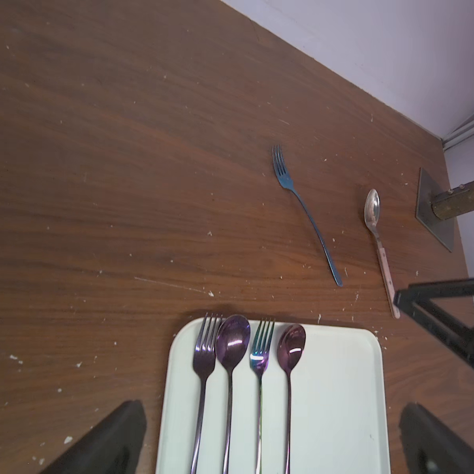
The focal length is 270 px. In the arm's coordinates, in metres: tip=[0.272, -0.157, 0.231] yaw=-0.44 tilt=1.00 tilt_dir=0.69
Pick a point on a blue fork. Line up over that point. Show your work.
Blue fork: pixel (307, 213)
Going straight down, the gripper lands at: (149, 381)
Offset right in the picture ≈ 0.203 m
Offset up in the picture ≈ 0.228 m
Picture right, in the arm's axes = (cos(yaw), sin(yaw)) = (cos(-0.44), sin(-0.44)) = (0.905, -0.426)
Picture up, in the arm's axes = (-sin(yaw), cos(yaw)) = (0.426, 0.905)
Move = offset right * picture right + offset up * picture up = 0.203 * (0.905, -0.426) + 0.228 * (0.426, 0.905) = (0.281, 0.120) m
Goal = tip + move = (0.272, -0.157) + (0.281, 0.120) = (0.553, -0.037) m
Distance to move = sqrt(0.281^2 + 0.120^2) = 0.306 m
Already lined up (within 0.02 m)? 0.306 >= 0.02, so no
